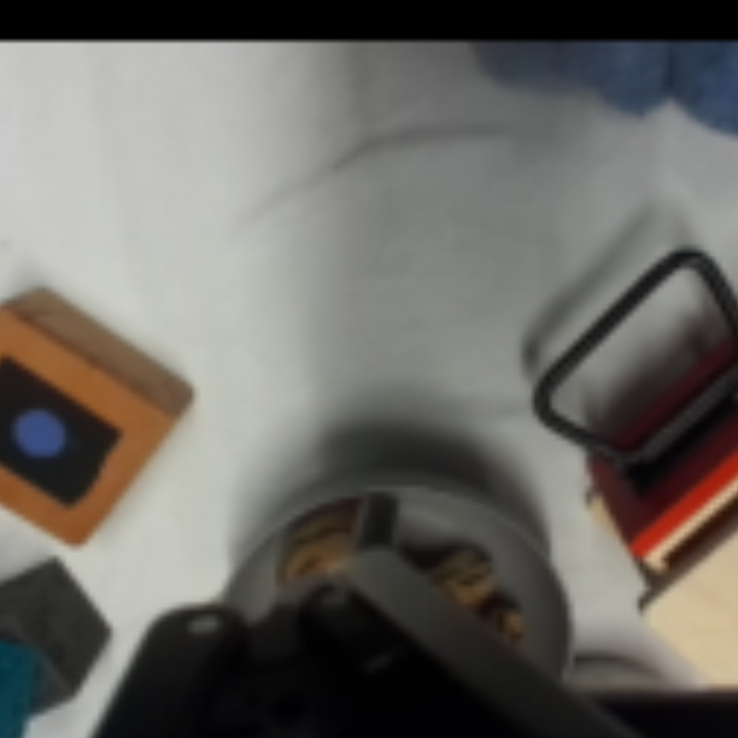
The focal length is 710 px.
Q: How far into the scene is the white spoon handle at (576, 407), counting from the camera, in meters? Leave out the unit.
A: Not in the image.
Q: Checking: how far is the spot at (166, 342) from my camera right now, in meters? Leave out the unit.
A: 0.374
